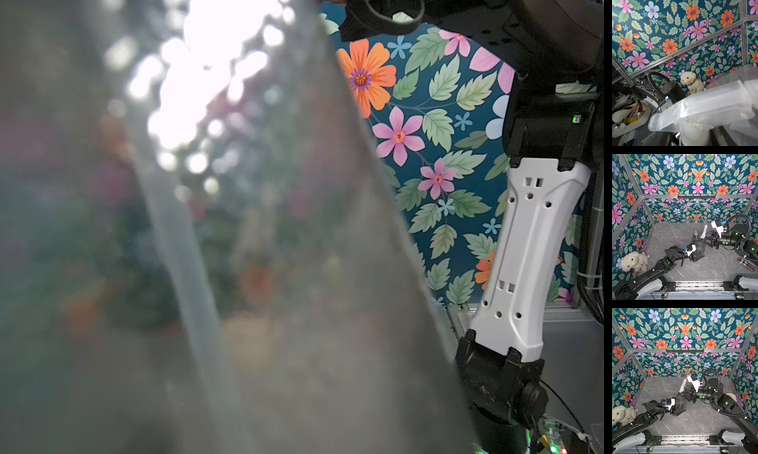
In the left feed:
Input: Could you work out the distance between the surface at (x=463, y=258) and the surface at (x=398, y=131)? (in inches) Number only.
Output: 10.8
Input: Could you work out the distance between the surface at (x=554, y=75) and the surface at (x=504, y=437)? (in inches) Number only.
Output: 13.2
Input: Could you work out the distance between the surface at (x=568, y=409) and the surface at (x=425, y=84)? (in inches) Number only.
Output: 20.2
